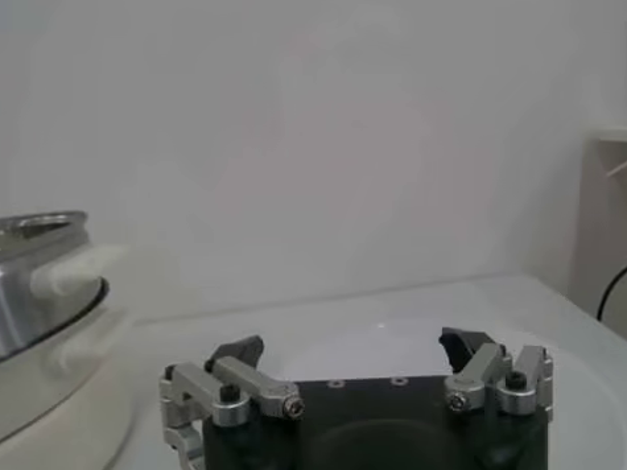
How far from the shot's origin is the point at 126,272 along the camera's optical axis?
718mm

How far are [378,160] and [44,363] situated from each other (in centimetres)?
50.7

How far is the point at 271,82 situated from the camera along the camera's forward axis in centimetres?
64.2

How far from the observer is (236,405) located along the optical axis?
0.145m

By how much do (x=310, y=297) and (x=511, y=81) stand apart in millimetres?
464

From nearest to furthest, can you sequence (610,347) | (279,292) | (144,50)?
1. (610,347)
2. (144,50)
3. (279,292)

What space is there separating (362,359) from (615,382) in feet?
0.846

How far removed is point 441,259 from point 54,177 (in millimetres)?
624

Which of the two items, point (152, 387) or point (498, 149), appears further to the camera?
point (498, 149)

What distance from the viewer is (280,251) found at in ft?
2.340

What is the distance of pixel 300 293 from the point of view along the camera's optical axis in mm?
733

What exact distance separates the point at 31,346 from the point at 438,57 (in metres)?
0.611

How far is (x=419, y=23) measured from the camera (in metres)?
0.625

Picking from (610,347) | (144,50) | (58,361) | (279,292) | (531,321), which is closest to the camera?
(58,361)

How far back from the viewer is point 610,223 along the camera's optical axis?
0.716 m

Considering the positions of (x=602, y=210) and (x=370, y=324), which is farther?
(x=602, y=210)

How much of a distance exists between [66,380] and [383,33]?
1.893 feet

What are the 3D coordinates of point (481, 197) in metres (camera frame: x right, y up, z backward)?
(0.273, 0.061, -0.698)

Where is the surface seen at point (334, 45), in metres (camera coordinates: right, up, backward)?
(0.031, 0.274, -0.631)

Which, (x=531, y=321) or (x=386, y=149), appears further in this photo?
(x=386, y=149)

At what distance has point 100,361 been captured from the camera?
405 mm

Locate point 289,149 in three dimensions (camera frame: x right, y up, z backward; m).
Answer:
(-0.036, 0.130, -0.670)

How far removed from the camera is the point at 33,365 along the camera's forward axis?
32.8cm
